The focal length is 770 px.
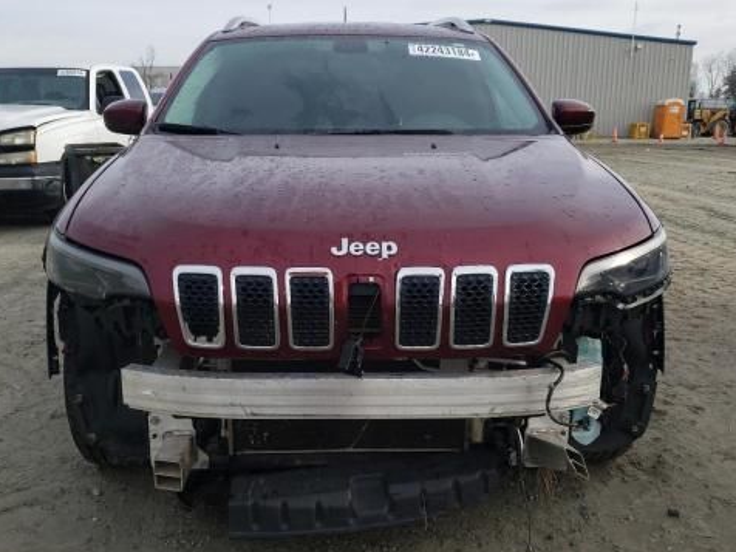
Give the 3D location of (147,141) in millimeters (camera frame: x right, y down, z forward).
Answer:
(-909, -555, 3146)

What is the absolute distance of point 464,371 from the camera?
2273mm

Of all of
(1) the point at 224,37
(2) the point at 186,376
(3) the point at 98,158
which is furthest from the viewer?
(3) the point at 98,158

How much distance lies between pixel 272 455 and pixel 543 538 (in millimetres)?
967

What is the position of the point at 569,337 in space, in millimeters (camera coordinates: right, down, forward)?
(615, 189, 2360)

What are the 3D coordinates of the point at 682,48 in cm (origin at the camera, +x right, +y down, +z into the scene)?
(1645, -1189, 4110)

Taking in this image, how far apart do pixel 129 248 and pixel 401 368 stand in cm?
89

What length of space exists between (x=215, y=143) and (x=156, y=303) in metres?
1.08

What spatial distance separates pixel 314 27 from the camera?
4013 millimetres

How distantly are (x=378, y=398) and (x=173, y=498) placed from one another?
43.0 inches

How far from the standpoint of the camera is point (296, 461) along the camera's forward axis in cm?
238

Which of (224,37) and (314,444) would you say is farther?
(224,37)

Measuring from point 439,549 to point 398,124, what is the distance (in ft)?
5.82

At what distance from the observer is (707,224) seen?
9.21 m

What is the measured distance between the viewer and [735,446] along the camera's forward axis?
3.27m

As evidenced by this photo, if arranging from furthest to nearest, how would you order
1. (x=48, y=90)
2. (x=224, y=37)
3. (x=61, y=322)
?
(x=48, y=90) → (x=224, y=37) → (x=61, y=322)

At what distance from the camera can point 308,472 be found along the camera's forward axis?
2.39 meters

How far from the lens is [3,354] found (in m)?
4.20

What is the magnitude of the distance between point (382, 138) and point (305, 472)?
1435mm

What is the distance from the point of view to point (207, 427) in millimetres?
2353

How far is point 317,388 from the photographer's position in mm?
2099

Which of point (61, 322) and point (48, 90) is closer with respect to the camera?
point (61, 322)

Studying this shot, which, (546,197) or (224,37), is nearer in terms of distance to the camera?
(546,197)
